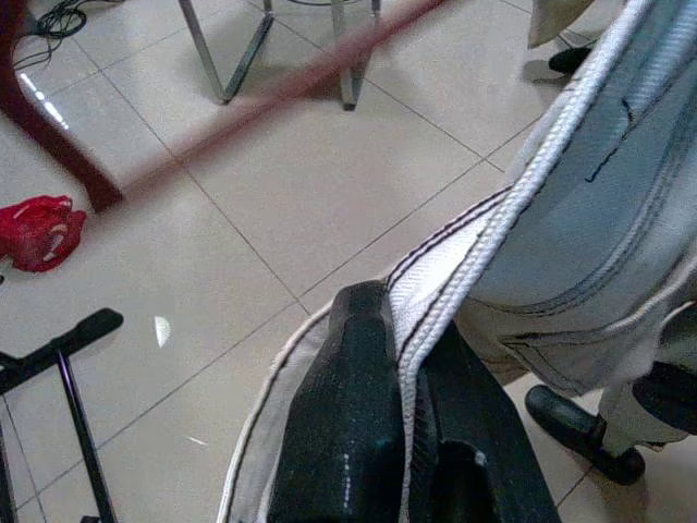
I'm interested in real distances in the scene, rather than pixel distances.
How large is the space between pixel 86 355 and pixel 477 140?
999 mm

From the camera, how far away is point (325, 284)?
92.1 centimetres

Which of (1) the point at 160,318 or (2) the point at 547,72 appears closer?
(1) the point at 160,318

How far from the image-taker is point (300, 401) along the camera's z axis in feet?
0.204

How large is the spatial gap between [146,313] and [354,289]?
939 millimetres

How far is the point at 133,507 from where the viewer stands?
0.732 meters

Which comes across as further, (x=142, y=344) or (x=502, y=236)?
(x=142, y=344)

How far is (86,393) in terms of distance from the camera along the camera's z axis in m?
0.831

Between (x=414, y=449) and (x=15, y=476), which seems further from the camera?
(x=15, y=476)

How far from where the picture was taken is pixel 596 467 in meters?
0.731

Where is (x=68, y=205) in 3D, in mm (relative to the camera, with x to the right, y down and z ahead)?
(-690, -137, 1050)

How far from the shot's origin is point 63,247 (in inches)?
38.81

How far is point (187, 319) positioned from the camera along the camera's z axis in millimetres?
897

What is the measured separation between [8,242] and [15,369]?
0.317 metres

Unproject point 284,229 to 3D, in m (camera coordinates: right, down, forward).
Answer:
(-0.154, -0.073, 0.993)

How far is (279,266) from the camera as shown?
949 mm

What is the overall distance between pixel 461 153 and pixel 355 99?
1.079ft

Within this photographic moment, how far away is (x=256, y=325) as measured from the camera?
886 millimetres

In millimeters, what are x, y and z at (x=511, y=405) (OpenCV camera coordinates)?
(23, 21, 64)

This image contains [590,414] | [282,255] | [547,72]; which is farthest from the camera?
[547,72]

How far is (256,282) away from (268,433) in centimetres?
84.5

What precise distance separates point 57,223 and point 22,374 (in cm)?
35.1

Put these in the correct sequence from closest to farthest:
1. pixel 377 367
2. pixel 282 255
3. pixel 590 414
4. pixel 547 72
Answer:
1. pixel 377 367
2. pixel 590 414
3. pixel 282 255
4. pixel 547 72
